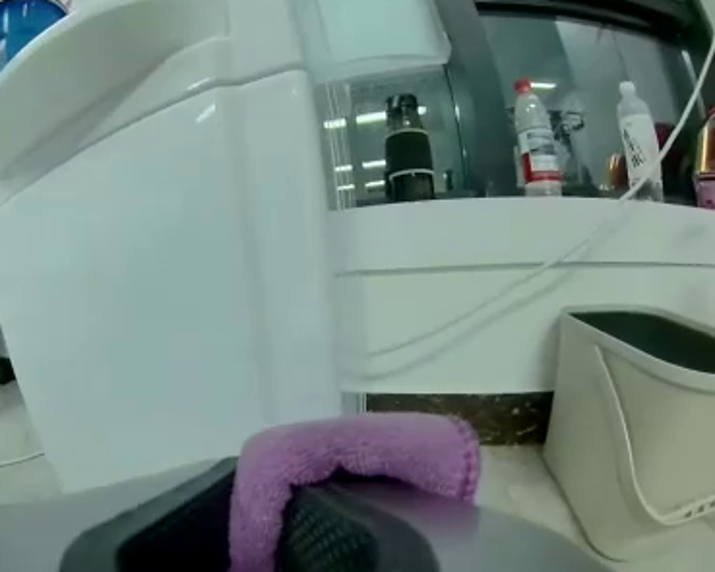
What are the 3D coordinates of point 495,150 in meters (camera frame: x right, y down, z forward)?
(0.305, -0.286, 0.620)

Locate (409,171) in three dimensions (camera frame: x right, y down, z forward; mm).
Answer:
(105, -214, 562)

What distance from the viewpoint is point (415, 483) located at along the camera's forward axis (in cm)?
8.2

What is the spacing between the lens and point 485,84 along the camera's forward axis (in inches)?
23.77

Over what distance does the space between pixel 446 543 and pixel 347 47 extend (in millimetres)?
932

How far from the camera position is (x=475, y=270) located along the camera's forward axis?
1.314 ft

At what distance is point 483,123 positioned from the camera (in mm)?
616

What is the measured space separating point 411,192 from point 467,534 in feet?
1.855

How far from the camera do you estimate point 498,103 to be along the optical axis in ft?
1.994

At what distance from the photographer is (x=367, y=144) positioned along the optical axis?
716 mm

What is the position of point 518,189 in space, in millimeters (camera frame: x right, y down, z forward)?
(348, -203, 622)

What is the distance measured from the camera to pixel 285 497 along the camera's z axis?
7.7 centimetres

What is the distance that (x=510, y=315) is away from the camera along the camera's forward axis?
1.363 feet

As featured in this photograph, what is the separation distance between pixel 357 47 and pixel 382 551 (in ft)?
3.048

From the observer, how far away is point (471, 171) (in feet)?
2.253
